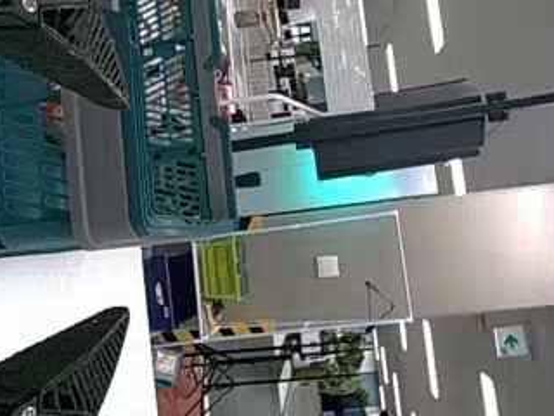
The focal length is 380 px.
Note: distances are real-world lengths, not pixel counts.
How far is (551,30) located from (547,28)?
0.051 meters

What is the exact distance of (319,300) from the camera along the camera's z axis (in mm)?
2265

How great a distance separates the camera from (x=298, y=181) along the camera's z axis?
2341 millimetres

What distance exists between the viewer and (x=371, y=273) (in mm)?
2234

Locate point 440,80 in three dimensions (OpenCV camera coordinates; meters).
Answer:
(1.847, -1.436, 4.195)

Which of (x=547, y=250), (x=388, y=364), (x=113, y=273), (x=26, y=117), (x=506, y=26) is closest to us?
(x=26, y=117)

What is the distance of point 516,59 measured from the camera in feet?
9.101

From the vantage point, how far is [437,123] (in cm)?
153.4

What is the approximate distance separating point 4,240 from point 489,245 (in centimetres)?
235.5

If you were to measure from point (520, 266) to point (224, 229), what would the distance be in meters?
2.188

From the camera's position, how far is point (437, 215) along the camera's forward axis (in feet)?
7.213

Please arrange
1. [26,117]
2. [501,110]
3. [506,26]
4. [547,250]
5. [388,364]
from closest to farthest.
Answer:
[26,117] < [501,110] < [547,250] < [506,26] < [388,364]

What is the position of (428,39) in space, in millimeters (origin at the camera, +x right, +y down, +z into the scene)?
(1854, -2066, 4543)

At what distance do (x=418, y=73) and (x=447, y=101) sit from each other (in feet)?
12.321

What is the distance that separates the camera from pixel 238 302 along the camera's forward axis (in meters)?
2.351

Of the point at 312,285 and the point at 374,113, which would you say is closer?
the point at 374,113

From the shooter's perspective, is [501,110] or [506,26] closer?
[501,110]

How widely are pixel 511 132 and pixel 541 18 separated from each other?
842 millimetres

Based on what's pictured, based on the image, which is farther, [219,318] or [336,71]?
[219,318]

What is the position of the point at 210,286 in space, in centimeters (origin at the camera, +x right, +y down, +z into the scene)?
(-36.2, 42.9, 205.1)

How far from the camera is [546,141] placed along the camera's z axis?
8.275ft

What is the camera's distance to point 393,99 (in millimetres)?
1610

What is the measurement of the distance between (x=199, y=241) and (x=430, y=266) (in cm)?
133.5
